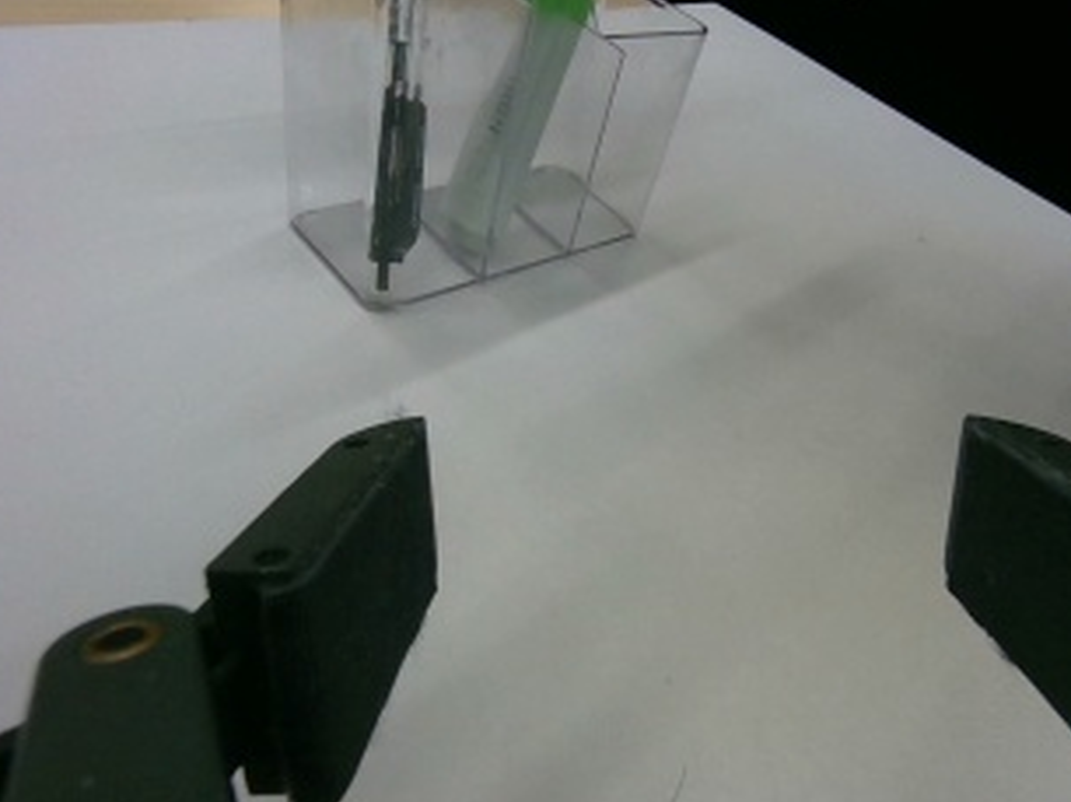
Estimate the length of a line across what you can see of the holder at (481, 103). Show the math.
Physical size ≈ 13.3 cm
Edge pixels: (288, 148), (666, 148)
Size in the image = 666 - 288 = 378 px
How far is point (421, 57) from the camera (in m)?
0.19
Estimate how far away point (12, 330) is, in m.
0.20
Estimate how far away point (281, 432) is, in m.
0.20
